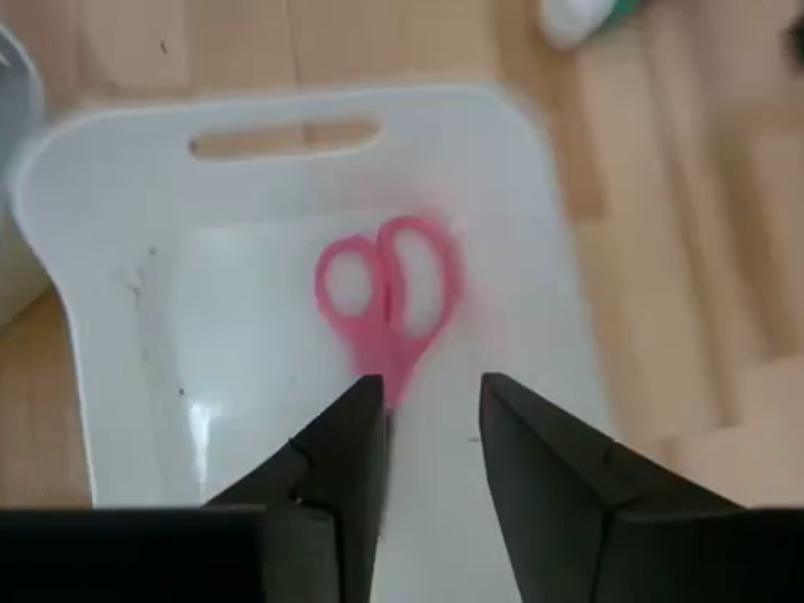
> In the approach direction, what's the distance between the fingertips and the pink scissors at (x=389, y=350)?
3.6 inches
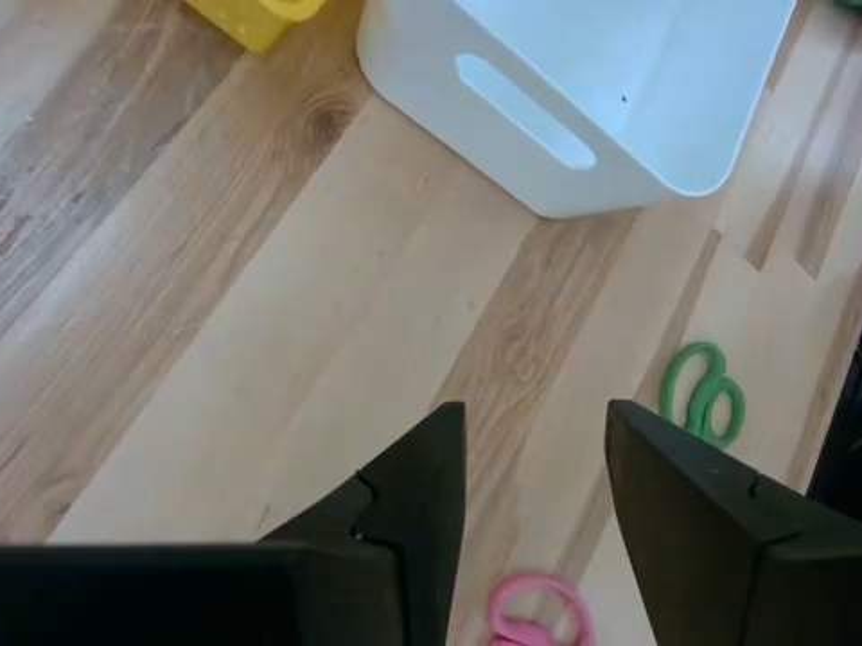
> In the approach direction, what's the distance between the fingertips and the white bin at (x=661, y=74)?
8.7 inches
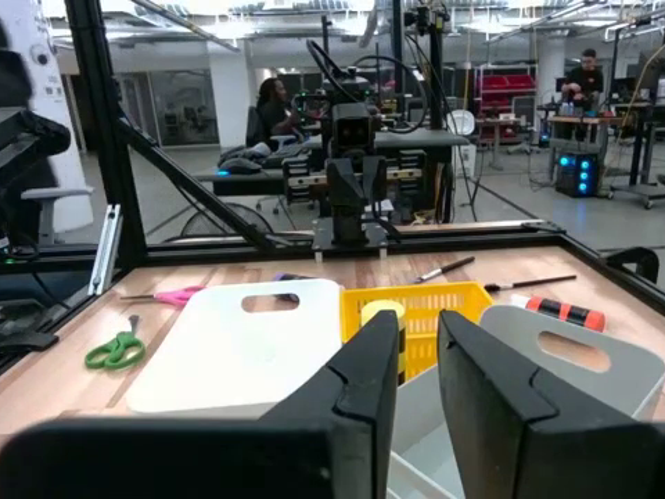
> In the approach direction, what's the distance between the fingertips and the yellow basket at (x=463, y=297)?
13.9 inches
